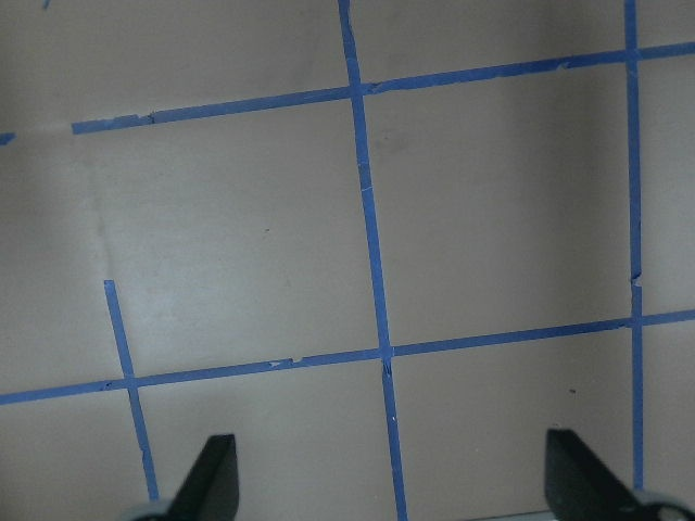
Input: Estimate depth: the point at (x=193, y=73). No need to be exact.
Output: It's 433 mm away.
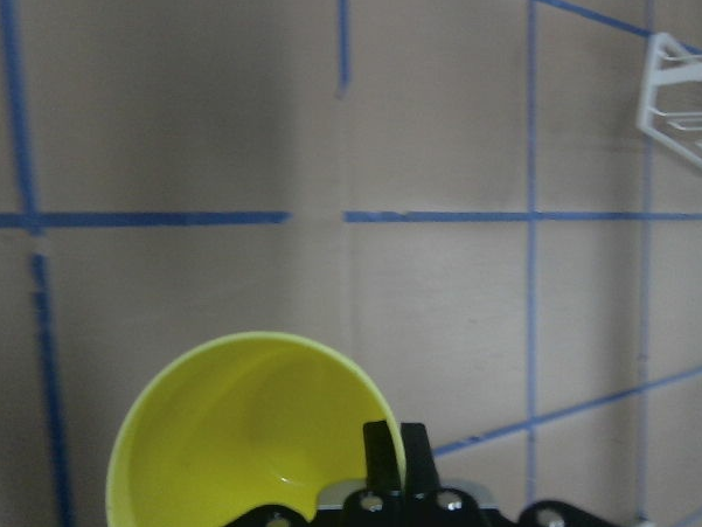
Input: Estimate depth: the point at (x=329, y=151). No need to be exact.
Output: It's 465 mm away.
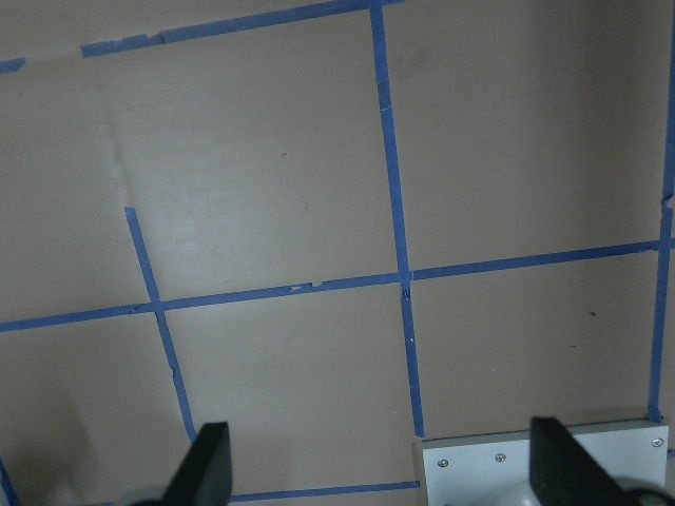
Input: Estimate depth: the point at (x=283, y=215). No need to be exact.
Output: It's 455 mm away.
